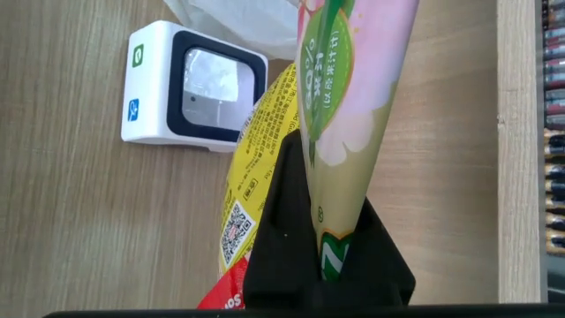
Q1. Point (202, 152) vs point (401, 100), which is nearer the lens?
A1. point (202, 152)

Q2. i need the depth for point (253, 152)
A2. ~0.139 m

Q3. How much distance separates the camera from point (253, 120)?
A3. ~0.148 m

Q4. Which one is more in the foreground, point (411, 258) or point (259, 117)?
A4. point (259, 117)

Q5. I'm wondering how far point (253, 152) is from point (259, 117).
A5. ~0.018 m

